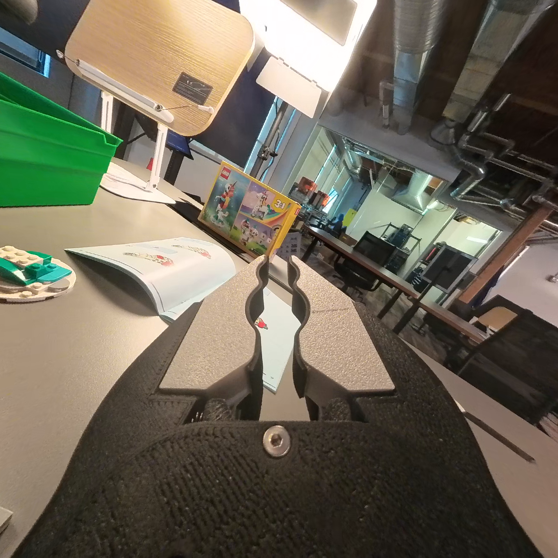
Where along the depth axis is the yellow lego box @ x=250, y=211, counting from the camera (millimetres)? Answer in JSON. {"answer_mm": 492}
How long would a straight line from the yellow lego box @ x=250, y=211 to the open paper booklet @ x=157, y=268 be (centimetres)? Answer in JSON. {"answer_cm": 29.2}
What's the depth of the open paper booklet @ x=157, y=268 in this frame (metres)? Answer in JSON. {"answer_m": 0.240}
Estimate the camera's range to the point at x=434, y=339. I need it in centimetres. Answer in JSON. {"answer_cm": 409.4}
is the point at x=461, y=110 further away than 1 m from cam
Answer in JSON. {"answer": true}
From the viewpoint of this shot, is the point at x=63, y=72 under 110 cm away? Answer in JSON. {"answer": false}
